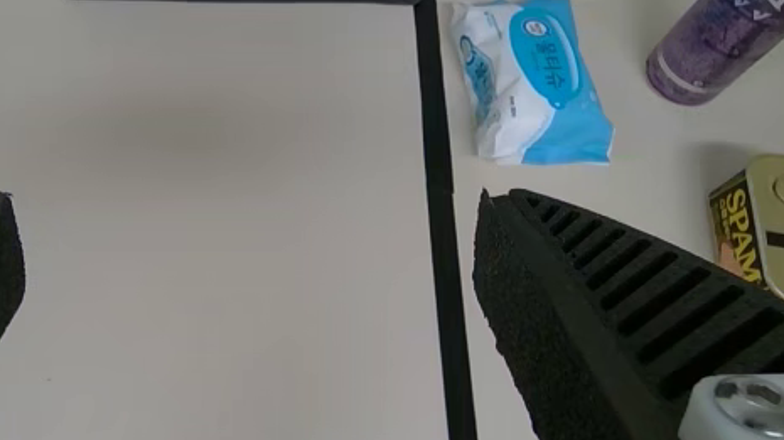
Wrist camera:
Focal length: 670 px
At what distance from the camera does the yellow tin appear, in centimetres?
42
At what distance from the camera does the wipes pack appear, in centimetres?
44
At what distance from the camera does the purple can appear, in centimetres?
41
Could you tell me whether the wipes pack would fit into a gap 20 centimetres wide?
yes
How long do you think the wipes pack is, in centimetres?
12
